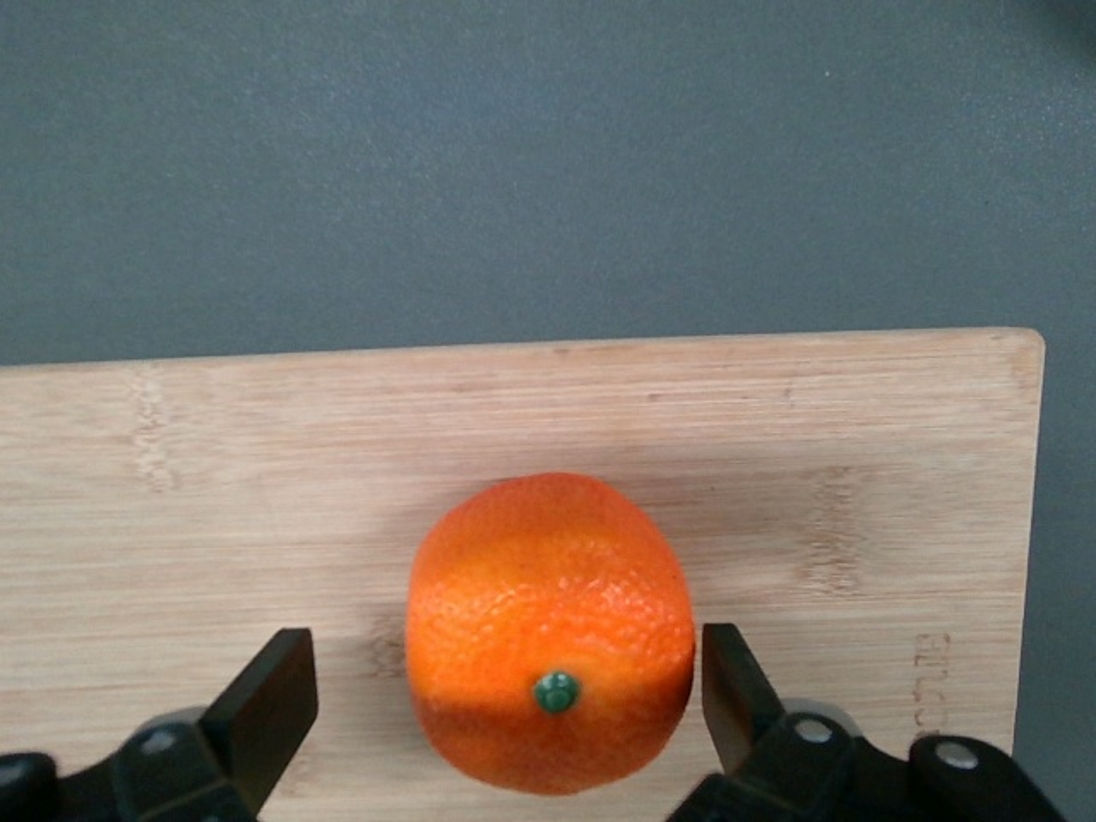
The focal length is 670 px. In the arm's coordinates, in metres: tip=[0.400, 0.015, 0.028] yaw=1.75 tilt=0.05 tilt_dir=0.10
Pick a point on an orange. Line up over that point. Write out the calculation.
Orange: pixel (553, 637)
Going straight down, the gripper lands at: (511, 669)
Gap right in the picture ≈ 0.012 m
Gap up in the picture ≈ 0.026 m
Picture right, in the arm's axes = (cos(yaw), sin(yaw)) = (cos(1.75), sin(1.75)) = (-0.178, 0.984)
Picture up, in the arm's axes = (-sin(yaw), cos(yaw)) = (-0.984, -0.178)
Move = gap right × picture right + gap up × picture up = 0.012 × (-0.178, 0.984) + 0.026 × (-0.984, -0.178) = (-0.028, 0.007) m
Goal = tip + move = (0.400, 0.015) + (-0.028, 0.007) = (0.372, 0.022) m
Length of the move = √((-0.028)² + 0.007²) = 0.029 m
Lined up before the move (within 0.02 m)? 0.029 ≥ 0.02, so no
